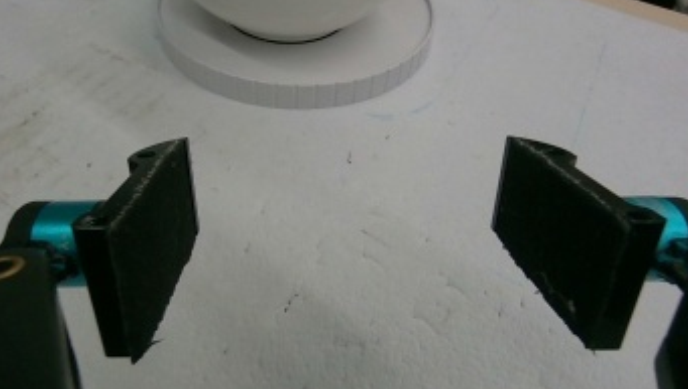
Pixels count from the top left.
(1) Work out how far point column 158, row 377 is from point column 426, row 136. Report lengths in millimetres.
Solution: 156 mm
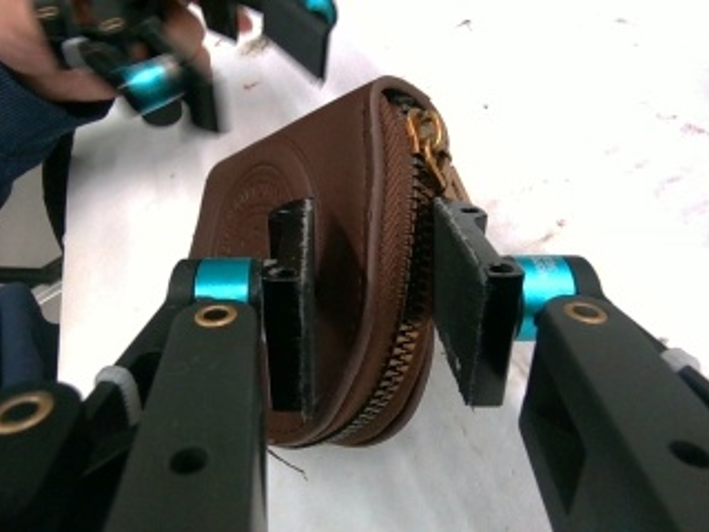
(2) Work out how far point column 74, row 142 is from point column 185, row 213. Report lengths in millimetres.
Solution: 193 mm
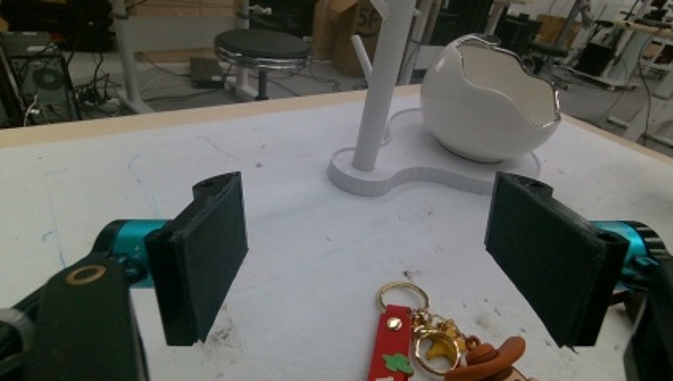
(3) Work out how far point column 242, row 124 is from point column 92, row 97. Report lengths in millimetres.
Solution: 1632 mm
